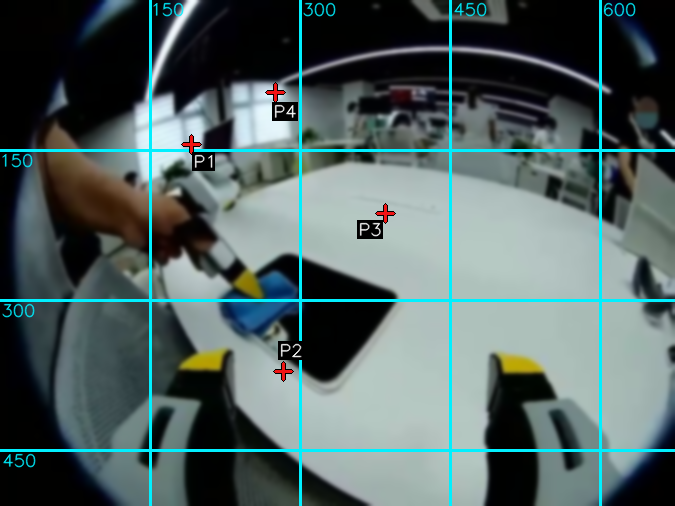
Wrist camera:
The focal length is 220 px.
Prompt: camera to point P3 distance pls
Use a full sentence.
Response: From the look of it, point P3 is 54 centimeters from the camera.

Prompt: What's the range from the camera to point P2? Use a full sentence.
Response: The camera's distance to point P2 comes out to 21 centimeters.

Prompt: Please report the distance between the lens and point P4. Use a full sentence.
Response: Relative to the camera, point P4 sits at a depth of 387 centimeters.

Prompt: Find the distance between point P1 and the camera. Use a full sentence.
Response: The camera's distance to point P1 comes out to 310 centimeters.

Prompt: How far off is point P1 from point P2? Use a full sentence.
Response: The actual distance between point P2 and point P1 is close to 462 centimeters.

